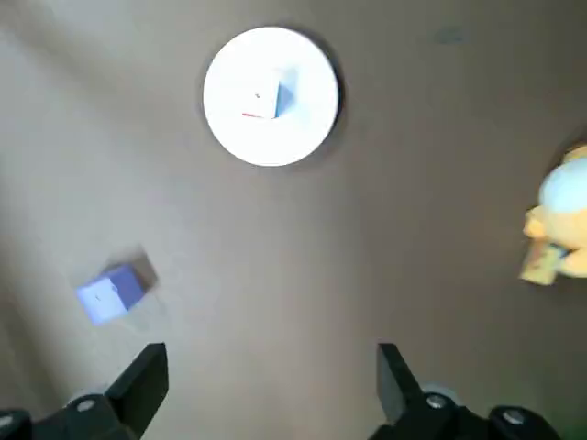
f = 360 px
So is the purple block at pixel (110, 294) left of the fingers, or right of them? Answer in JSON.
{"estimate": "left"}
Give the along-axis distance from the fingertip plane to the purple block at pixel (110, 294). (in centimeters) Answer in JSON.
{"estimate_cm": 35.2}
